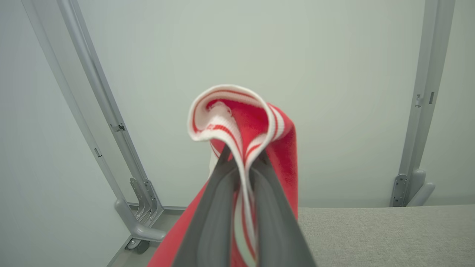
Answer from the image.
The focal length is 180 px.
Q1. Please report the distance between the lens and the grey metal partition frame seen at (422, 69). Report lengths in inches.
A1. 17.0 inches

